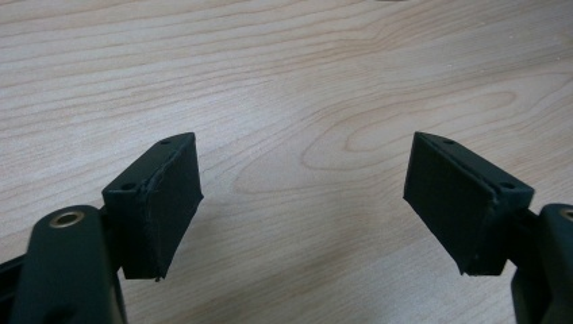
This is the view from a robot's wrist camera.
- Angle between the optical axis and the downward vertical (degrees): 25 degrees
